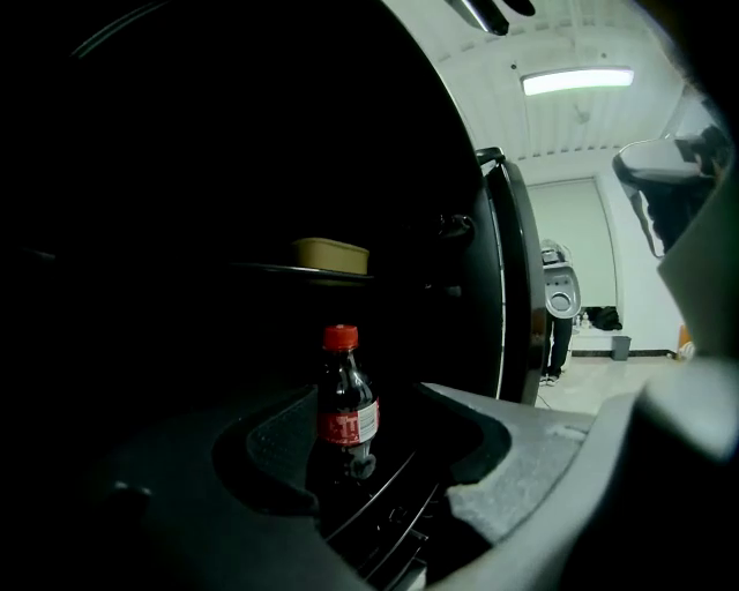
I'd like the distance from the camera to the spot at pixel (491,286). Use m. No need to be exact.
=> About 0.20 m.
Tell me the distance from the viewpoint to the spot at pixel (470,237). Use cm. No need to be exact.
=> Estimated at 21 cm.
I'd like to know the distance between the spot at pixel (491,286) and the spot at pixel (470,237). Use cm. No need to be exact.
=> About 7 cm, straight-line.
